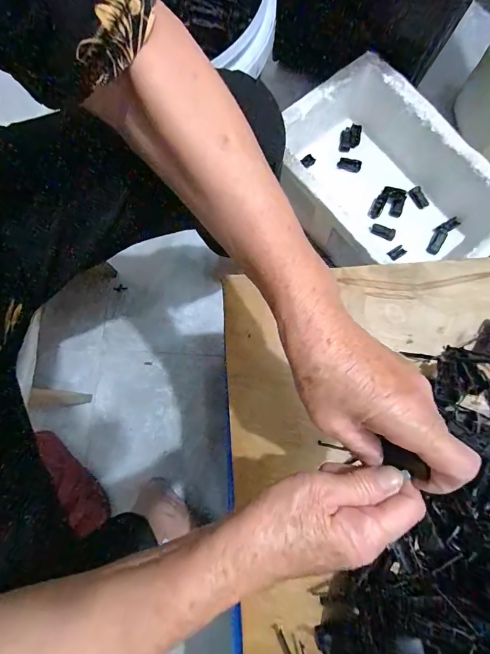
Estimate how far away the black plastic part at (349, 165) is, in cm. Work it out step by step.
Edge pixels: (336, 163), (361, 168)
Actual size ≈ 5.2 cm
Apparent size = √((361 - 336)² + (168 - 163)²) = 25 px
Focal length ≈ 340 px
Depth = focal length · actual size / apparent size = 340 · 5.2 / 25 = 70.7 cm
